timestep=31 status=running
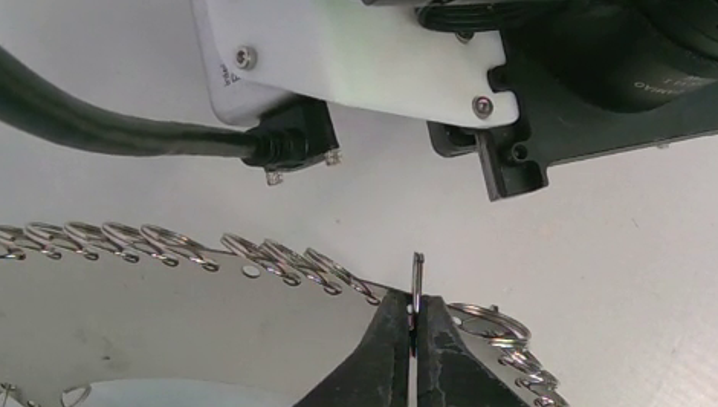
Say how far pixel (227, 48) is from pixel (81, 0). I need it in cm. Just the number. 17.9
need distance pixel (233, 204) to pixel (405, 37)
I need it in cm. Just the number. 13.7
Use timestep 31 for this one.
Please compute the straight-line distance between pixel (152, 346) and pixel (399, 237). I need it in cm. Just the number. 11.7
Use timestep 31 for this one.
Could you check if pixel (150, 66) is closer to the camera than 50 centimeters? yes
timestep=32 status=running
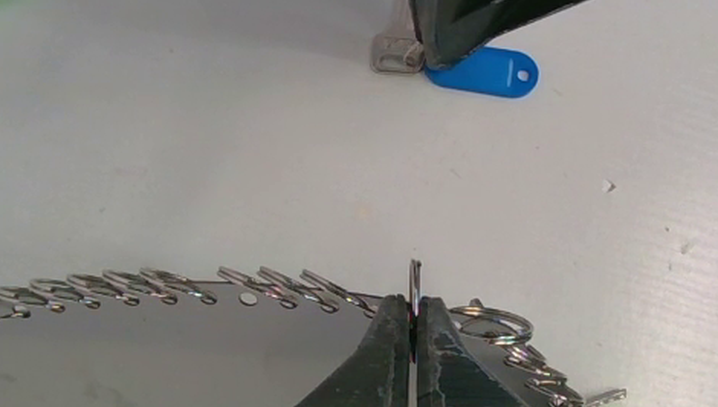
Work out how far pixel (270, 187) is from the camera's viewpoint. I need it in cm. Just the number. 26.6
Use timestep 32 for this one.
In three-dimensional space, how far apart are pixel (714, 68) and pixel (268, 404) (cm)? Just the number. 23.2
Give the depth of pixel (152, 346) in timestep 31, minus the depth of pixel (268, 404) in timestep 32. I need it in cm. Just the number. -6.3
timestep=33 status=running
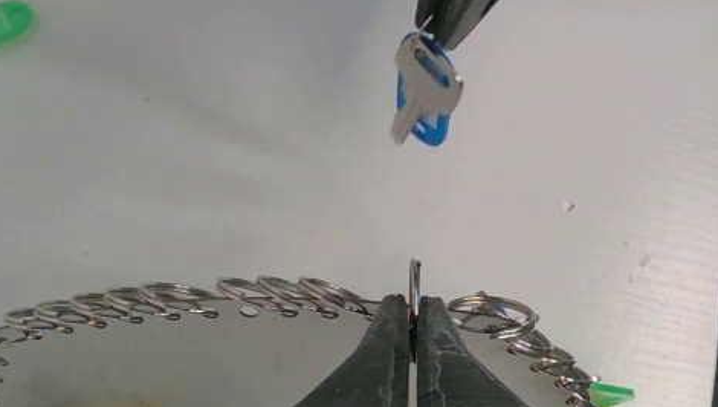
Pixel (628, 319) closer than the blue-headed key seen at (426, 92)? no
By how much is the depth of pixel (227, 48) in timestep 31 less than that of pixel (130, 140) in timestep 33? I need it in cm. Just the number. 14.1
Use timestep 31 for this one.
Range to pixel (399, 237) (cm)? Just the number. 26.6
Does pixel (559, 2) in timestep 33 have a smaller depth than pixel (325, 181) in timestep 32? no
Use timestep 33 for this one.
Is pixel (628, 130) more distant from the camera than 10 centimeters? yes
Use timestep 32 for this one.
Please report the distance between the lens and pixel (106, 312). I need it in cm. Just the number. 25.2
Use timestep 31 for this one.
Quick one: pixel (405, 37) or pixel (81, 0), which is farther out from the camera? pixel (81, 0)
